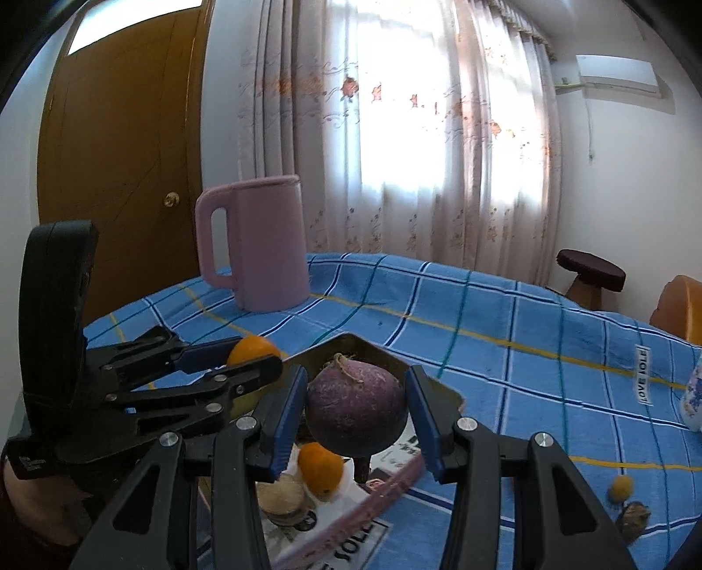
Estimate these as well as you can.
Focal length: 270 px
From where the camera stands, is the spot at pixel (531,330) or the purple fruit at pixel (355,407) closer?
The purple fruit at pixel (355,407)
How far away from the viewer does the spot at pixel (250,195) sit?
35.3 centimeters
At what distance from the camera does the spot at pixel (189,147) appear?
77.8 centimeters
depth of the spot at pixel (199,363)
15.8 centimeters
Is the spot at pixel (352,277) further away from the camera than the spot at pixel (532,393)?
Yes
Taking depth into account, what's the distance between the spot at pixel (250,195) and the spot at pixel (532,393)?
44.8 centimeters
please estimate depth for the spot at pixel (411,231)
124.1 centimeters
